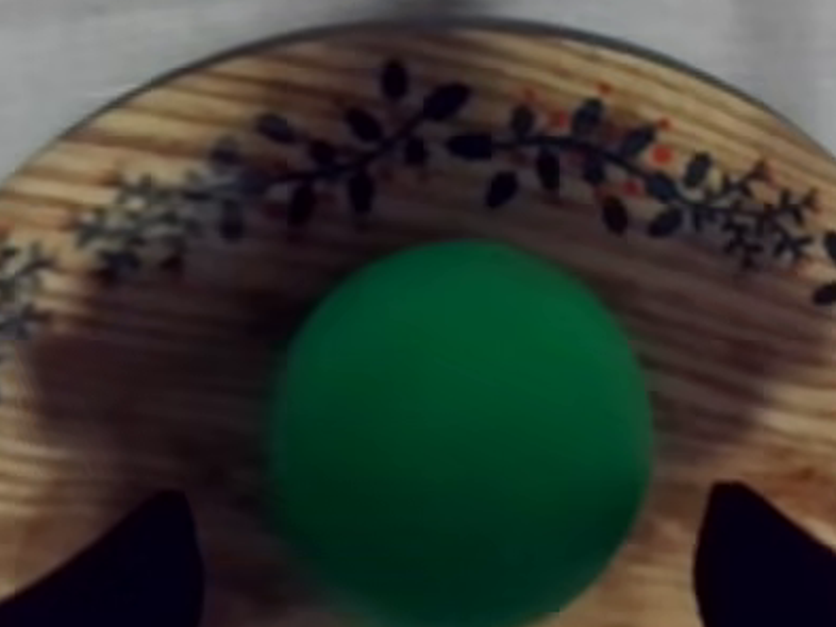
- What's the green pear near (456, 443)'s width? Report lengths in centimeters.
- 6 cm
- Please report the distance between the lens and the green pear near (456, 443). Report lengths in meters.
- 0.11 m
